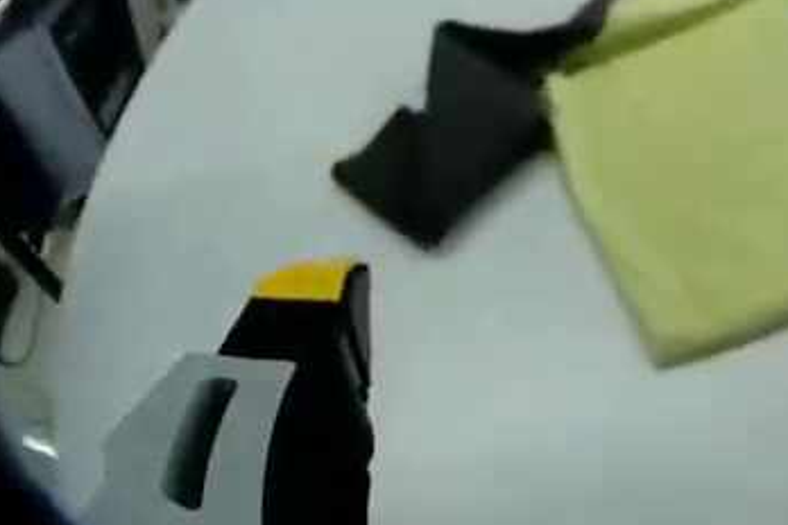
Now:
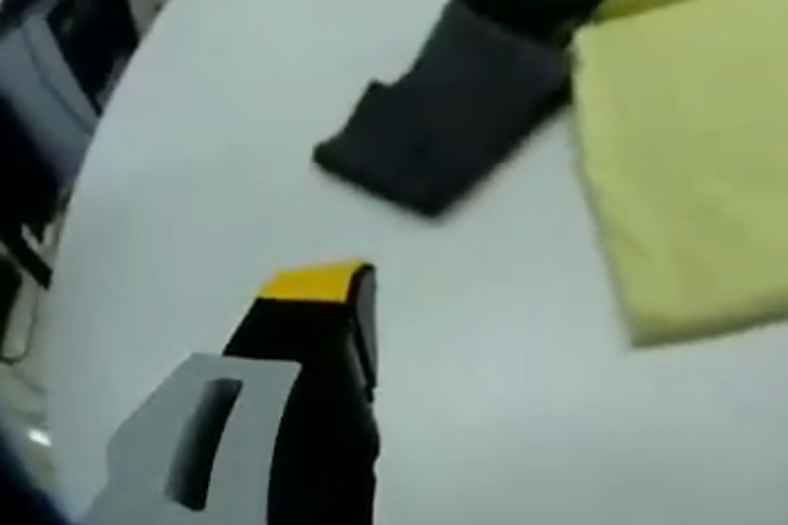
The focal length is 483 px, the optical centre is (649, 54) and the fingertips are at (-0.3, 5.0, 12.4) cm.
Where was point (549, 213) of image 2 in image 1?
[548, 240]
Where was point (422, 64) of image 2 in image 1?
[432, 89]
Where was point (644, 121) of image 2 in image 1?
[637, 149]
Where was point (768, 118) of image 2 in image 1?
[754, 140]
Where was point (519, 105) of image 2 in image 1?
[500, 144]
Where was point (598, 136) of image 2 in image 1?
[585, 173]
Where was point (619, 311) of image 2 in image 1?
[622, 330]
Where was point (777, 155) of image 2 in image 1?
[764, 173]
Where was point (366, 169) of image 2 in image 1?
[374, 191]
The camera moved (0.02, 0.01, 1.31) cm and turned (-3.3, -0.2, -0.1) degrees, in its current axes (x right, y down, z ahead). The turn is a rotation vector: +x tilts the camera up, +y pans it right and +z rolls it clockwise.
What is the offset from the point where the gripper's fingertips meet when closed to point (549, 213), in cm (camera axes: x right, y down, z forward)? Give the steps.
Match in image 1: (548, 240)
Lens distortion: too large to triangulate
Estimated depth ≈ 23.9 cm
Right of the camera ≈ -5.2 cm
Down from the camera ≈ 8.3 cm
Offset = (right, down, depth) - fingertips = (-5.2, 8.3, 23.9) - (-0.3, 5.0, 12.4) = (-4.9, 3.3, 11.5) cm
Between the fingers? no
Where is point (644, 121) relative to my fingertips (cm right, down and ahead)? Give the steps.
Match in image 1: (637, 149)
Lens distortion: small
With the camera's turn undone = (637, 149) rotated by (3.3, 0.2, 0.1) degrees = (639, 120)
Shift in x = 639 - 644 = -5 px, too small to triangulate
Estimated depth ≈ 28.4 cm
Right of the camera = (x - centre x) * depth / focal length = (644 - 649) * 28.4 / 483 = -0.3 cm
Down from the camera = (y - centre y) * depth / focal length = (121 - 54) * 28.4 / 483 = 3.9 cm
Offset = (right, down, depth) - fingertips = (-0.3, 3.9, 28.4) - (-0.3, 5.0, 12.4) = (0.0, -1.1, 16.0) cm
Between the fingers? no
